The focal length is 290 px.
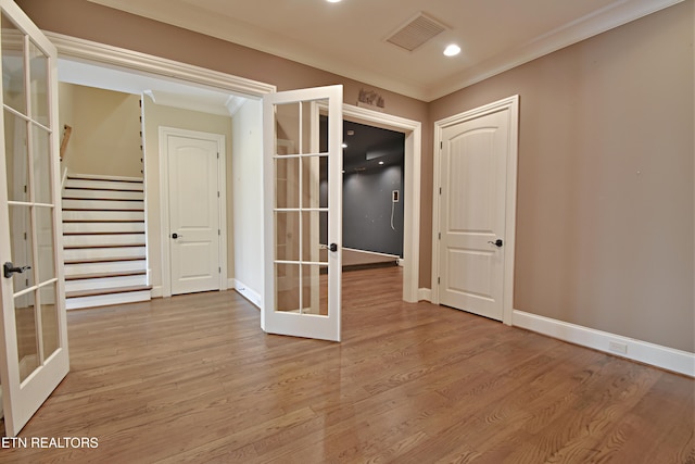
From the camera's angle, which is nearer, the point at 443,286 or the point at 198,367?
the point at 198,367

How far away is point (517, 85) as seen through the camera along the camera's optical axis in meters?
3.14

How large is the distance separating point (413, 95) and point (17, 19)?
11.9ft

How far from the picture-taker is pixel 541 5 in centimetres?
242

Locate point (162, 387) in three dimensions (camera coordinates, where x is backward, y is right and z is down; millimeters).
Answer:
(-2041, -1291, 1083)

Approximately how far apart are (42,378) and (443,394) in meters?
2.57

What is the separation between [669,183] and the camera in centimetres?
223

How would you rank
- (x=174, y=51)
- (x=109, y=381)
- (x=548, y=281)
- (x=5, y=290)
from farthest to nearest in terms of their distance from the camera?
(x=548, y=281)
(x=174, y=51)
(x=109, y=381)
(x=5, y=290)

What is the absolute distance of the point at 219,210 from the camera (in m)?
4.76

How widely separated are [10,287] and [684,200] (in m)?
4.37

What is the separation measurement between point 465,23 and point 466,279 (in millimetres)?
2730

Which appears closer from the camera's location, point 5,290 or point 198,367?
point 5,290

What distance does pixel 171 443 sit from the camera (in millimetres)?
1521

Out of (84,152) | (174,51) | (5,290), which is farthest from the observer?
(84,152)

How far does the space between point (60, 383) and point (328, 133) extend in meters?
2.79

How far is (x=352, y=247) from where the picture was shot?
970 centimetres

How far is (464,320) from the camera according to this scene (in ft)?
11.2

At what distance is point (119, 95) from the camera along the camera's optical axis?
6512 millimetres

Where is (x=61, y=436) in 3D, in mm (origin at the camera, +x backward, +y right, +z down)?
(-1570, -1535, 1095)

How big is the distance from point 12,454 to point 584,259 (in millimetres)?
4117

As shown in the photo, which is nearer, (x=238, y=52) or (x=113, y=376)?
(x=113, y=376)

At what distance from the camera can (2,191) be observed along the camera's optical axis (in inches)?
59.7

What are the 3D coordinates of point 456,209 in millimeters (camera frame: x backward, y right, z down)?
(-3768, 1405, -294)
